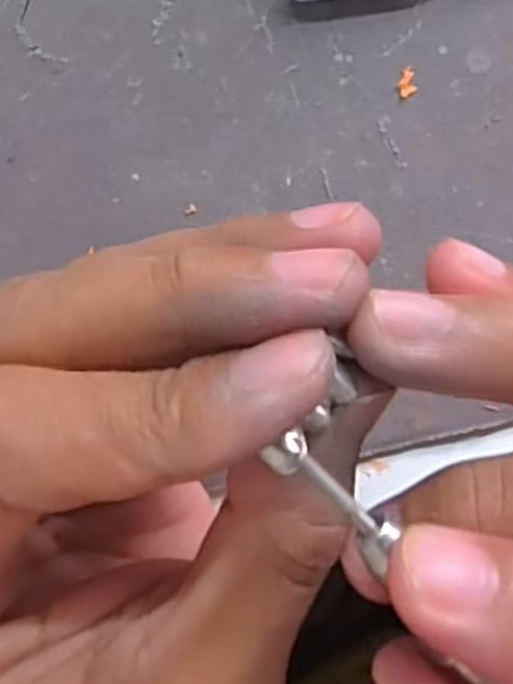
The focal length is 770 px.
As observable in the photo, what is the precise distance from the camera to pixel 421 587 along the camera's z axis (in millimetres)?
96

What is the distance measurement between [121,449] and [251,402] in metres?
0.017

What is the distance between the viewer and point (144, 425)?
98 millimetres

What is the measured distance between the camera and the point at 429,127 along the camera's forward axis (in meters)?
0.190

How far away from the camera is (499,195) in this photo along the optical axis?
0.622 ft

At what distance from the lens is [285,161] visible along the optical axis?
192 mm

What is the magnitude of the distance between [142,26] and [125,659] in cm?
14.7

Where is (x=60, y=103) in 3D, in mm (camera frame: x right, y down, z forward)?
(-51, -63, 193)

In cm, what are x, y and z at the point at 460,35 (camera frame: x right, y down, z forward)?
(5.3, -8.0, 19.0)

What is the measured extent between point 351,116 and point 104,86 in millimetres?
65

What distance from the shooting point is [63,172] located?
0.635ft

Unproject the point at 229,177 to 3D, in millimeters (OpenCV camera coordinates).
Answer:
(-7, -43, 192)

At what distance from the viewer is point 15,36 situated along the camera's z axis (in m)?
0.193

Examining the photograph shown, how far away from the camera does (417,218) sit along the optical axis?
19.1cm

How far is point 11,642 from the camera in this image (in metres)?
0.121
